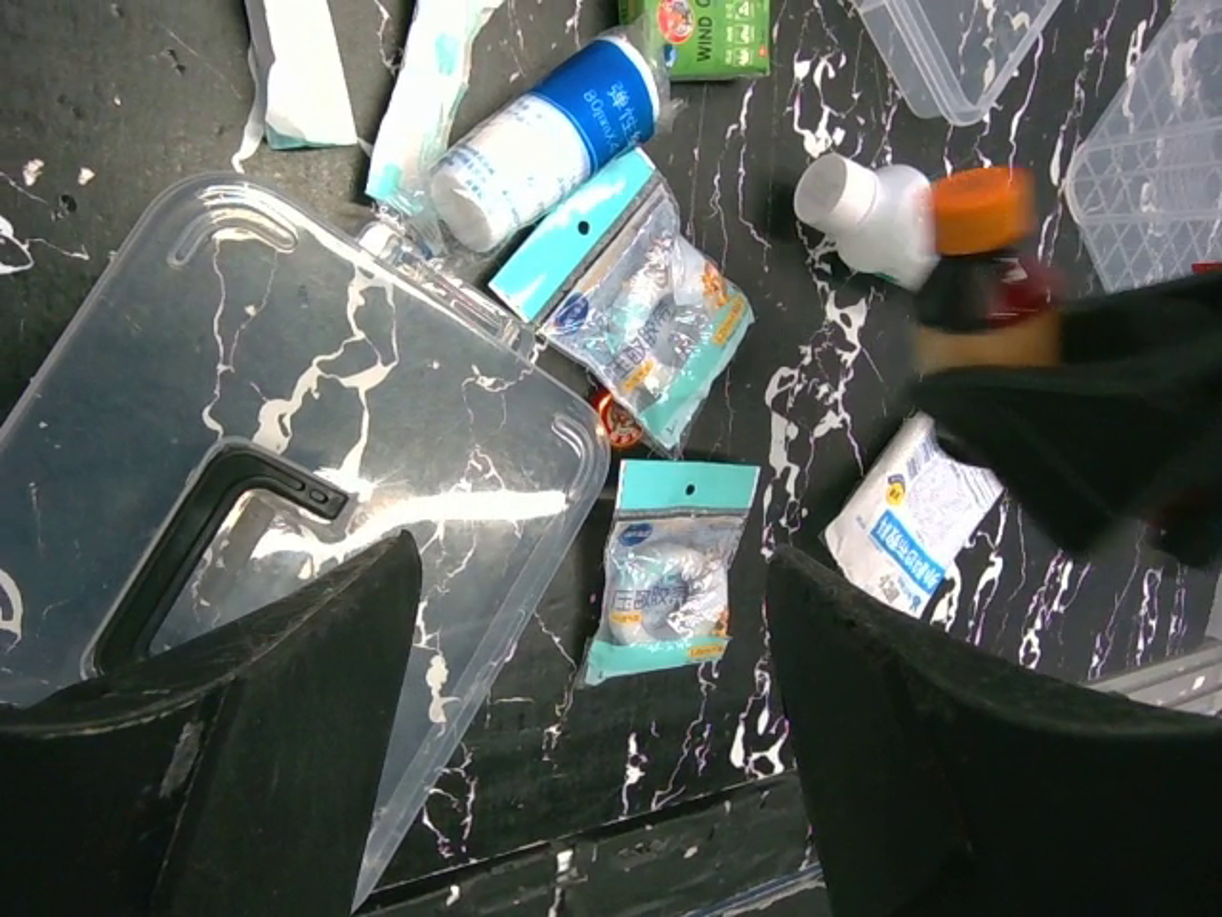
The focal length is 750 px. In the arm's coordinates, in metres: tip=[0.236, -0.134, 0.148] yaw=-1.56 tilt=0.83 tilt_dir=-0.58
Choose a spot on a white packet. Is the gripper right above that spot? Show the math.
White packet: at (298, 67)
Spot straight below the gripper: (396, 448)
Offset right in the picture: about -0.028 m
Offset up in the picture: about 0.114 m
Picture right, in the arm's axes = (cos(yaw), sin(yaw)) = (cos(-1.56), sin(-1.56)) = (0.011, -1.000)
Picture up, in the arm's axes = (-sin(yaw), cos(yaw)) = (1.000, 0.011)
Move = offset right * picture right + offset up * picture up = -0.028 * (0.011, -1.000) + 0.114 * (1.000, 0.011) = (0.114, 0.029) m
Goal = tip + move = (0.236, -0.134) + (0.114, 0.029) = (0.350, -0.105) m
Length of the move = sqrt(0.114^2 + 0.029^2) = 0.118 m
Lined up (within 0.02 m)? 0.118 >= 0.02, so no
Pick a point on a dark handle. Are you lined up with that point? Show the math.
Dark handle: at (239, 469)
Spot straight below the gripper: (396, 448)
Offset right in the picture: about -0.053 m
Offset up in the picture: about 0.003 m
Picture right, in the arm's axes = (cos(yaw), sin(yaw)) = (cos(-1.56), sin(-1.56)) = (0.011, -1.000)
Picture up, in the arm's axes = (-sin(yaw), cos(yaw)) = (1.000, 0.011)
Move = offset right * picture right + offset up * picture up = -0.053 * (0.011, -1.000) + 0.003 * (1.000, 0.011) = (0.002, 0.053) m
Goal = tip + move = (0.236, -0.134) + (0.002, 0.053) = (0.238, -0.081) m
Length of the move = sqrt(0.002^2 + 0.053^2) = 0.053 m
Lined up (within 0.02 m)? 0.053 >= 0.02, so no
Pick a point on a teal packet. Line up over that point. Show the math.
Teal packet: at (680, 511)
Spot straight below the gripper: (396, 448)
Offset right in the picture: about 0.112 m
Offset up in the picture: about -0.035 m
Picture right, in the arm's axes = (cos(yaw), sin(yaw)) = (cos(-1.56), sin(-1.56)) = (0.011, -1.000)
Picture up, in the arm's axes = (-sin(yaw), cos(yaw)) = (1.000, 0.011)
Move = offset right * picture right + offset up * picture up = 0.112 * (0.011, -1.000) + (-0.035) * (1.000, 0.011) = (-0.034, -0.112) m
Goal = tip + move = (0.236, -0.134) + (-0.034, -0.112) = (0.202, -0.246) m
Length of the move = sqrt((-0.034)^2 + (-0.112)^2) = 0.117 m
Lined up already (within 0.02 m)? 0.117 >= 0.02, so no
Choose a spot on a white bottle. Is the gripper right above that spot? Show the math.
White bottle: at (875, 211)
Spot straight below the gripper: (396, 448)
Offset right in the picture: about 0.186 m
Offset up in the picture: about 0.086 m
Picture right, in the arm's axes = (cos(yaw), sin(yaw)) = (cos(-1.56), sin(-1.56)) = (0.011, -1.000)
Picture up, in the arm's axes = (-sin(yaw), cos(yaw)) = (1.000, 0.011)
Move = offset right * picture right + offset up * picture up = 0.186 * (0.011, -1.000) + 0.086 * (1.000, 0.011) = (0.088, -0.185) m
Goal = tip + move = (0.236, -0.134) + (0.088, -0.185) = (0.324, -0.319) m
Length of the move = sqrt(0.088^2 + (-0.185)^2) = 0.205 m
Lined up (within 0.02 m)? 0.205 >= 0.02, so no
